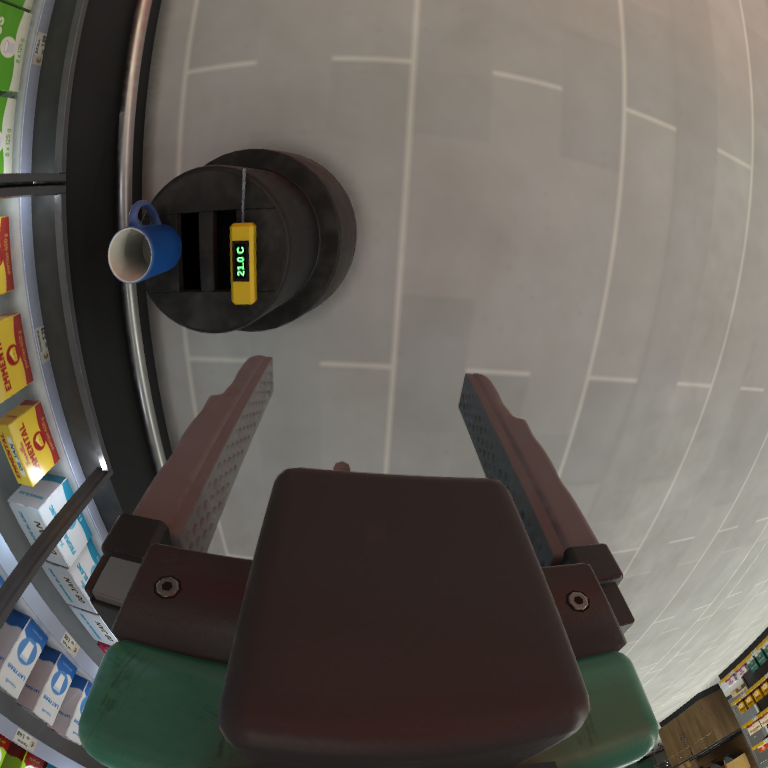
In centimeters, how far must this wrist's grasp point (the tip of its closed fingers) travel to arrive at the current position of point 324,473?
12.0

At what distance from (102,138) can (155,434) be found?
2.523 feet

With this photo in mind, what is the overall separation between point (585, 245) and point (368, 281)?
0.58m

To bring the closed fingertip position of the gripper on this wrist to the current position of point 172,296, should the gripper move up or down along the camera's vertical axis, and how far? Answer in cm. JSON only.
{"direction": "up", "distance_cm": 13.8}

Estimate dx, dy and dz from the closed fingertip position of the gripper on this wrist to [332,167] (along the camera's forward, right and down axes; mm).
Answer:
(671, -115, -509)

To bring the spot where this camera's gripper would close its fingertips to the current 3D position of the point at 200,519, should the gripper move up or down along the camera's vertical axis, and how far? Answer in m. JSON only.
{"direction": "down", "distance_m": 0.033}

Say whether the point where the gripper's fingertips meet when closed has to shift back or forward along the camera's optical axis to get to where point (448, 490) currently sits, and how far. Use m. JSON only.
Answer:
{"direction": "back", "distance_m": 0.120}

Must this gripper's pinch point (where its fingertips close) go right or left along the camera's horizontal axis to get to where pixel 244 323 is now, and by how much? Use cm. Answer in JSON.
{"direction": "left", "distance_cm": 20.9}

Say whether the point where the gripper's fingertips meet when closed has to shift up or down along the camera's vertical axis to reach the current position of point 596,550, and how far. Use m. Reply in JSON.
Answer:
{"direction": "down", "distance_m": 0.039}

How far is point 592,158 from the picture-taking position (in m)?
0.82

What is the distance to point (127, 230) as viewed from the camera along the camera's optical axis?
1.440 ft

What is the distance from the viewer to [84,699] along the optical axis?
0.62 m

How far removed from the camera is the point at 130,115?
633mm

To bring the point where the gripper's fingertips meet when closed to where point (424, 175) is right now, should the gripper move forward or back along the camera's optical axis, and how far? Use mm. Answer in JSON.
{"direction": "forward", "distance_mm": 683}

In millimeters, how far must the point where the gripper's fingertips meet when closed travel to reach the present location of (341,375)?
893

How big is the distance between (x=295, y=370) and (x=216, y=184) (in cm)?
60.7

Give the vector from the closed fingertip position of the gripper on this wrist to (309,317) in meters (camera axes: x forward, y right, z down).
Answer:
(0.821, -0.182, -0.168)

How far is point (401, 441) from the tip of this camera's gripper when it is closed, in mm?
989

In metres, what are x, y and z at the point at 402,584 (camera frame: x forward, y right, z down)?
(0.035, 0.002, 0.019)

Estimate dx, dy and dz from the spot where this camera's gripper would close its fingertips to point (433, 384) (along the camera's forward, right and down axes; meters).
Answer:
(0.902, 0.140, 0.002)
